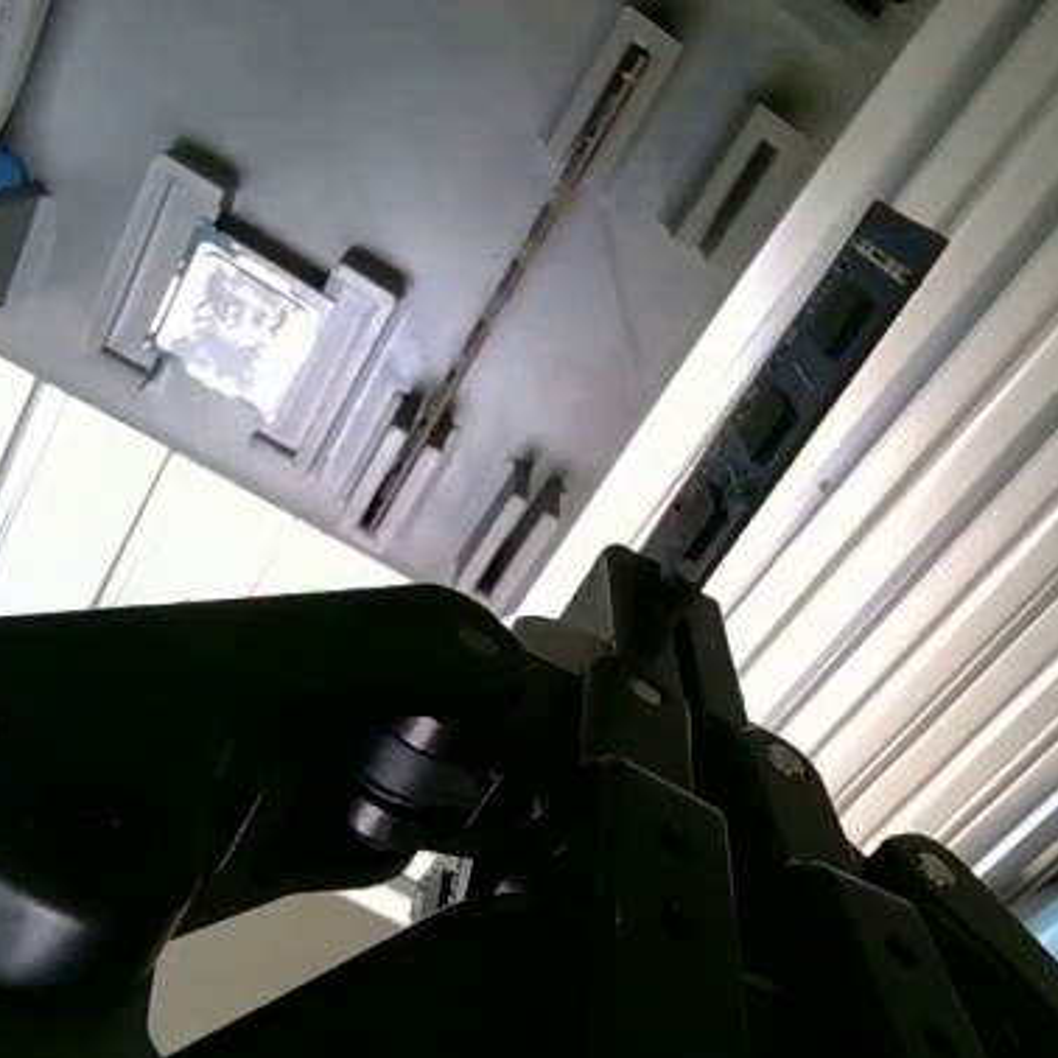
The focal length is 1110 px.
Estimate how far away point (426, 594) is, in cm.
11.1
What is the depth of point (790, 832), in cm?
11.1
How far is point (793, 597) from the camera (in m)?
0.340
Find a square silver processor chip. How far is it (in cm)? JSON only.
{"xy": [236, 320], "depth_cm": 28.0}
